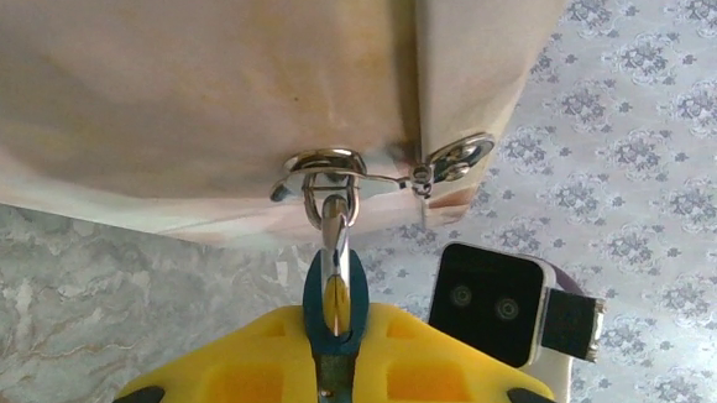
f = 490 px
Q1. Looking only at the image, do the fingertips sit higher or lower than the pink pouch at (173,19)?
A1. The fingertips are lower in the image.

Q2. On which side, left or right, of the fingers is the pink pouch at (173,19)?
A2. Hmm, left.

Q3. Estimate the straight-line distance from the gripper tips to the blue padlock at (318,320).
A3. Close to 0.6 in.

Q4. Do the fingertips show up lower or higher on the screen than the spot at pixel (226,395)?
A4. In the photo, the fingertips appear higher than the spot at pixel (226,395).

